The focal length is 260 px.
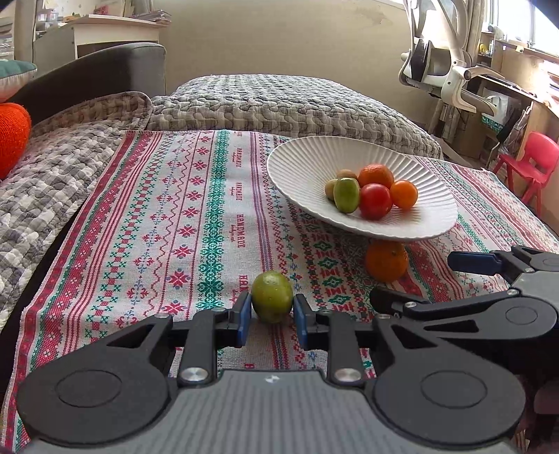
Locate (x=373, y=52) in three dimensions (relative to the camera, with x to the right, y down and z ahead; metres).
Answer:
(0.774, -1.414, 1.491)

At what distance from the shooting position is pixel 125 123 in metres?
0.36

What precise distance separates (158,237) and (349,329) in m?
0.18

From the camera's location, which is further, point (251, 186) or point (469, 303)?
point (251, 186)

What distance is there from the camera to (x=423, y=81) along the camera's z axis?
0.99 metres

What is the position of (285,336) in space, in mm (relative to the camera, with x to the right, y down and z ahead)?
(9, 62, 158)

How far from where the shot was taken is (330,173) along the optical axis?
0.999ft

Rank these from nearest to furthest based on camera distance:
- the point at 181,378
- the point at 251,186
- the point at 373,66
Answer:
the point at 181,378
the point at 251,186
the point at 373,66

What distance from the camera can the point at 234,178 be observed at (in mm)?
302

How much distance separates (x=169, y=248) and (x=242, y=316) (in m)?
0.12

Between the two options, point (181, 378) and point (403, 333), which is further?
point (403, 333)

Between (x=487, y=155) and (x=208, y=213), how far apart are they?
2337mm

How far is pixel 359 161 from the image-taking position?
0.32 m

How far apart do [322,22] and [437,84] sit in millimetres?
1001

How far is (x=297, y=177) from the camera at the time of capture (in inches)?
10.54

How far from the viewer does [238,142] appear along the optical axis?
343 millimetres

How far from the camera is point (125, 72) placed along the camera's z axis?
1.138 feet

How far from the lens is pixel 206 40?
1.38 metres

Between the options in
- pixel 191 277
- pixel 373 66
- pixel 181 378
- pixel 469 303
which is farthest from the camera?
pixel 373 66

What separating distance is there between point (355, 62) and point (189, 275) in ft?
6.69

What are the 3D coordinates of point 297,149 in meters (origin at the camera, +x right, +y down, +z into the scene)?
(0.032, -0.109, 0.302)

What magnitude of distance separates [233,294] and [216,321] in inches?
3.11

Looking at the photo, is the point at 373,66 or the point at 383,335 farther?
the point at 373,66
